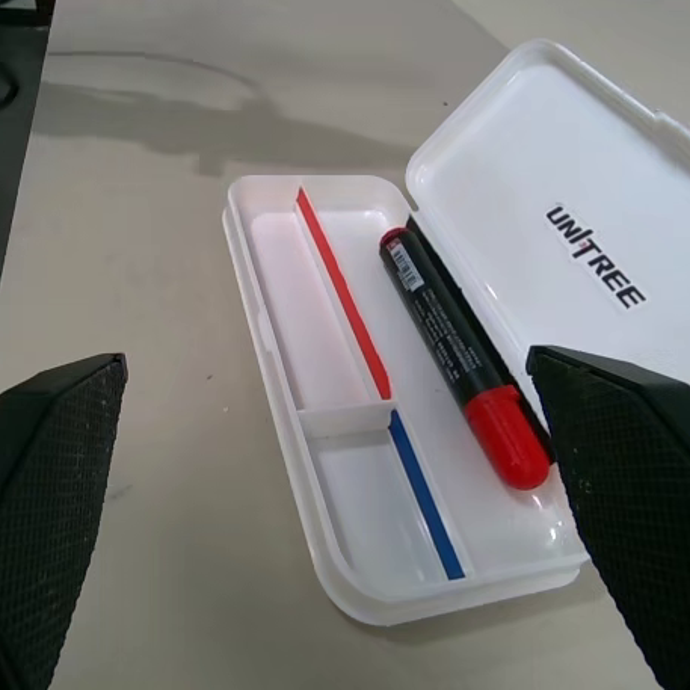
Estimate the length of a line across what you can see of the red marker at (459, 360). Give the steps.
Actual size ≈ 1.7 cm
Opposite edges: (441, 371), (482, 348)
Apparent size = sqrt((482 - 441)^2 + (371 - 348)^2) = 47 px
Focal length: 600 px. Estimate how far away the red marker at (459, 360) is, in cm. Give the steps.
Depth = focal length * actual size / apparent size = 600 * 1.7 / 47 = 21.7 cm
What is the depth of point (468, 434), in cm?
21.7
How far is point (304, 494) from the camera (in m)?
0.187
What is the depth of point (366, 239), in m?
0.288
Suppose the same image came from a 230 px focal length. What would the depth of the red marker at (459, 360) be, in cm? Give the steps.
Depth = focal length * actual size / apparent size = 230 * 1.7 / 47 = 8.3 cm
